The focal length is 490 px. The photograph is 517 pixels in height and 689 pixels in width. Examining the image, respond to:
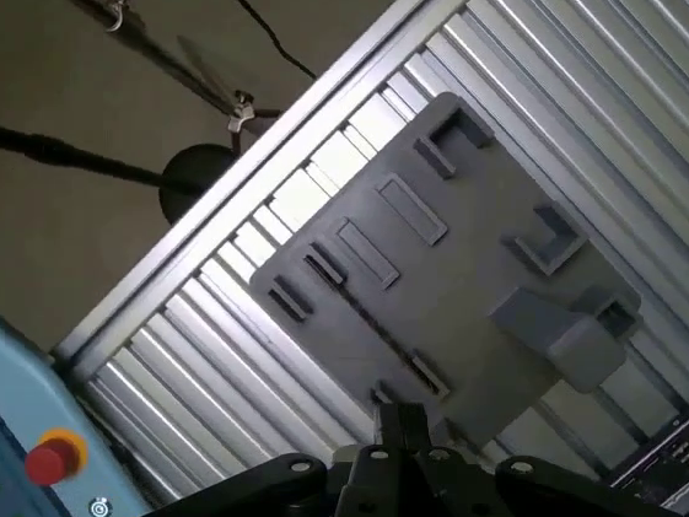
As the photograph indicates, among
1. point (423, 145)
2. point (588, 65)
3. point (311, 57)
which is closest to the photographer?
point (423, 145)

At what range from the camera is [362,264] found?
35.2 centimetres

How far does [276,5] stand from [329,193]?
945 mm

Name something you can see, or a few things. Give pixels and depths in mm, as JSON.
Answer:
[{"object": "gray holder tray", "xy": [482, 230], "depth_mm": 351}]

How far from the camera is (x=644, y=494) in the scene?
32.5 centimetres

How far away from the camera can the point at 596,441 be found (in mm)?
363

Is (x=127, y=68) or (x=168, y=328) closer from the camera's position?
(x=168, y=328)

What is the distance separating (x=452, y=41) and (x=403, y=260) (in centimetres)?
16.4

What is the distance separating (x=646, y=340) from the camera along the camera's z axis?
13.99 inches

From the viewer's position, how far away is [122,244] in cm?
119.0

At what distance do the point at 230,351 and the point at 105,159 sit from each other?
0.514 metres

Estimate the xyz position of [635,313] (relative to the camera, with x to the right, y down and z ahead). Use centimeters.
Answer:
(19.3, 3.7, 31.3)

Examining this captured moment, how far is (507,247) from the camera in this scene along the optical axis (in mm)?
351

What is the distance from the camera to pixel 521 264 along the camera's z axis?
1.151 ft

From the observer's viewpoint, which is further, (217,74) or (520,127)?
(217,74)

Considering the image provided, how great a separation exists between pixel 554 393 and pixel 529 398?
0.021 meters

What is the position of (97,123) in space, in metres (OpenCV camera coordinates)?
(-0.587, -0.321, 1.175)

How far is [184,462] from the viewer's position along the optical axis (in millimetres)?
386
